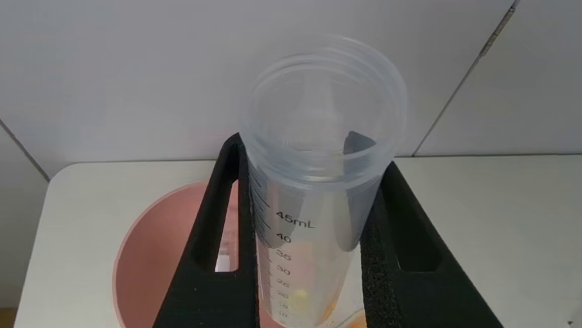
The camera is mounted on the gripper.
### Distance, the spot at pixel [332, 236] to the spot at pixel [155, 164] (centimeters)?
35.8

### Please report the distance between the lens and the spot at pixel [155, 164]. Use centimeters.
42.9

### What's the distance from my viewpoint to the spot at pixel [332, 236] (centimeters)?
10.6

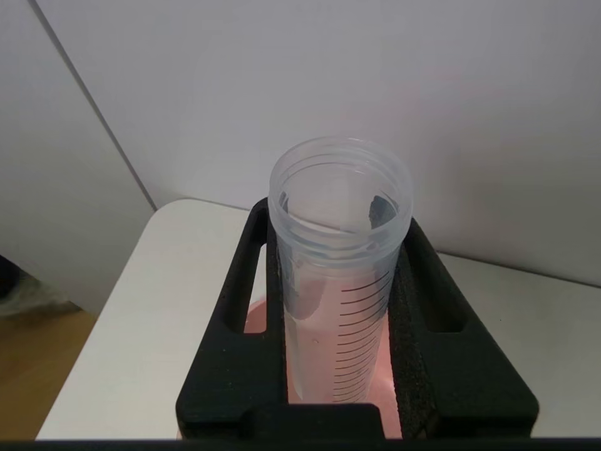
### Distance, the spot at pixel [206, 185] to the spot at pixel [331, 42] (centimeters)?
15.8

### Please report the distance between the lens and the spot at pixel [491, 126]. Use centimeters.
18.8

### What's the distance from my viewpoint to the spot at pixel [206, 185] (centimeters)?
29.6

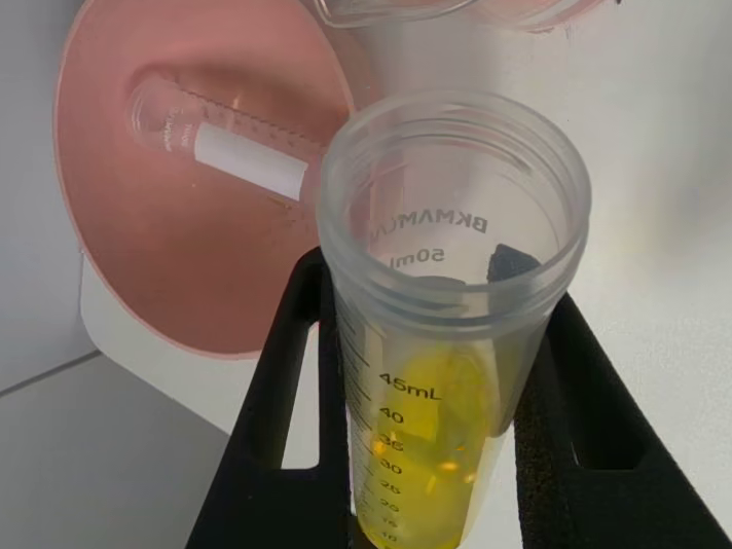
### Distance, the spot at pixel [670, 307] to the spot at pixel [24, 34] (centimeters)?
31.2

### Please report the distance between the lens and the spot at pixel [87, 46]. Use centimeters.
26.3

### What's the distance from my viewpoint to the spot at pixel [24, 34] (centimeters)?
31.5

